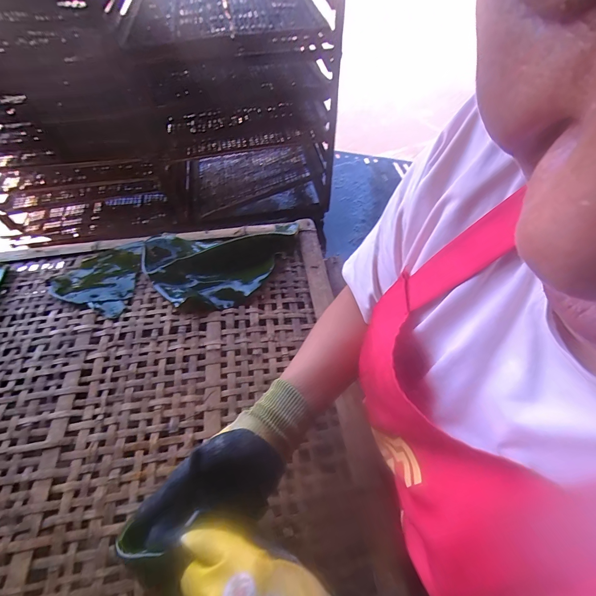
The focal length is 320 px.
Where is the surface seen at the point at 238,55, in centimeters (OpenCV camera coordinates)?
(-20.5, -83.9, 109.8)

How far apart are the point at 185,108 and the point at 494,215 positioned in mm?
1464

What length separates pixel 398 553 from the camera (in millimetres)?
358

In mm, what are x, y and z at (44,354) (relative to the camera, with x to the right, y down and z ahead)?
(-388, 87, 484)

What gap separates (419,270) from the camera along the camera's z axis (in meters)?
0.25

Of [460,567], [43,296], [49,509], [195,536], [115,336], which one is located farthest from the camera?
[43,296]

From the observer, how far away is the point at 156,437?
0.42 m

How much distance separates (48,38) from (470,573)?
1.71 meters

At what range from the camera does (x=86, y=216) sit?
5.194 feet

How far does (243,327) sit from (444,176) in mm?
374

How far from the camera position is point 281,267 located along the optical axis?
23.57 inches

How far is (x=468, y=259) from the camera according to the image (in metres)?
0.21

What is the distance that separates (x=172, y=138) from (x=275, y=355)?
1366mm

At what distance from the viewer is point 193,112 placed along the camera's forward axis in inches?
53.37

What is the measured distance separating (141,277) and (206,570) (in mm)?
476

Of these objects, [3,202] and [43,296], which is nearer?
[43,296]

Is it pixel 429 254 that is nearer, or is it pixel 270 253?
pixel 429 254

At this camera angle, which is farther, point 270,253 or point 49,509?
point 270,253

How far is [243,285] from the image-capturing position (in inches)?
22.00

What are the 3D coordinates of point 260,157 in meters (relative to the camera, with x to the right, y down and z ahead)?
(-0.217, -0.812, 1.829)

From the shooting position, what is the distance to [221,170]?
187.3cm

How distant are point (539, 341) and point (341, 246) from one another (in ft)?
5.37

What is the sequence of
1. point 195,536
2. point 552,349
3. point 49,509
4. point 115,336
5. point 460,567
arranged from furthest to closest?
point 115,336, point 49,509, point 195,536, point 460,567, point 552,349
